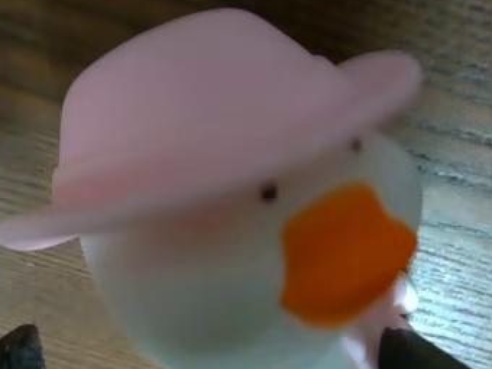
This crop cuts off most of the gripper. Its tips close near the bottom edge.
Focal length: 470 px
The Euclidean distance from the gripper fingertips to the plush duck near (238, 196) is 3.9 cm.
